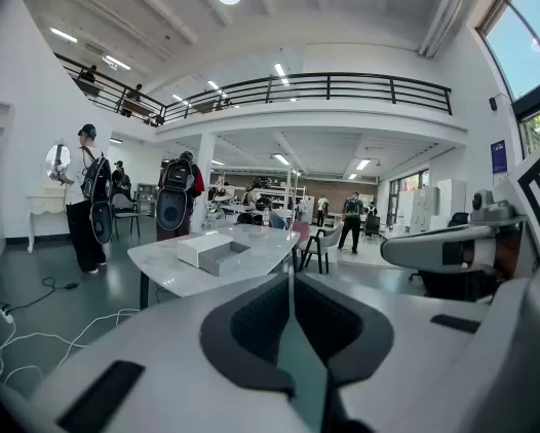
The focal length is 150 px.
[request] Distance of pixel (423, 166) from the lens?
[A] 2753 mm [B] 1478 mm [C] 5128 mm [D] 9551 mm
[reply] A
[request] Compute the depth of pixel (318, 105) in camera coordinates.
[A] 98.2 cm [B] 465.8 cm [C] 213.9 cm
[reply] C
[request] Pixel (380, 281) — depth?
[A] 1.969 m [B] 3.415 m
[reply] A
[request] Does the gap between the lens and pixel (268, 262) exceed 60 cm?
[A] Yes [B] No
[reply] A
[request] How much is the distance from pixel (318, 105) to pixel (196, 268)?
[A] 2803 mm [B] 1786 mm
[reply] A
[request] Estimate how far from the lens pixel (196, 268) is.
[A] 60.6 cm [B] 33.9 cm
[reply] A
